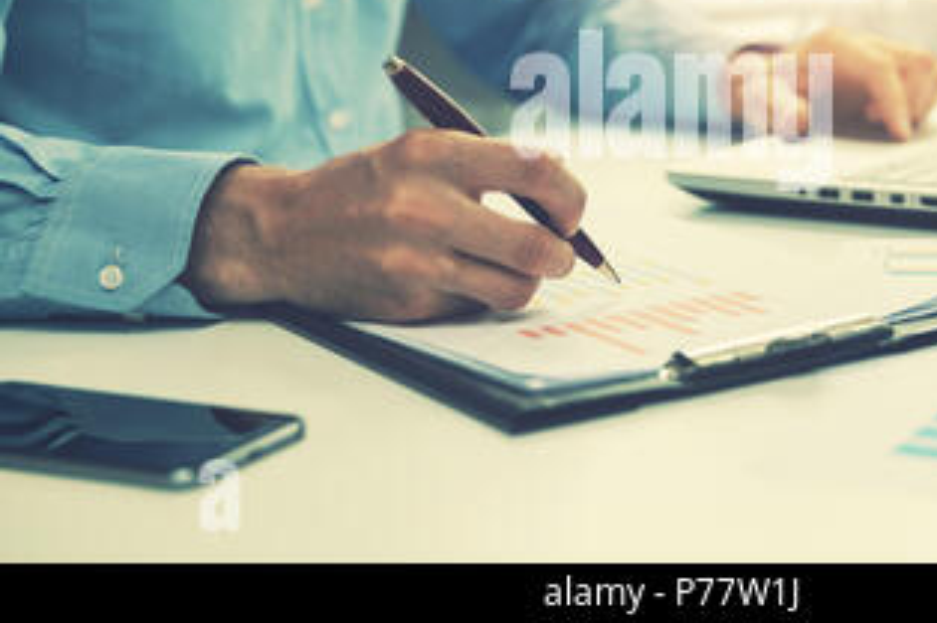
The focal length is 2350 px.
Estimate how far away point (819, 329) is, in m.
0.812
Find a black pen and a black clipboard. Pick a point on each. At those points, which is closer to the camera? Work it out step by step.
Black pen: pixel (469, 126), depth ≈ 87.3 cm
Black clipboard: pixel (646, 386), depth ≈ 76.8 cm
Compare the depths: 76.8 < 87.3
Answer: black clipboard
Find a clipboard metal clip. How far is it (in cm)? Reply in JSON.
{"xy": [822, 341], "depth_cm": 81.0}
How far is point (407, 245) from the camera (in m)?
0.837
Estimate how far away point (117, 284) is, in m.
0.874
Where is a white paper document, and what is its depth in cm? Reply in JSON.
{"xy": [604, 326], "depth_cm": 82.6}
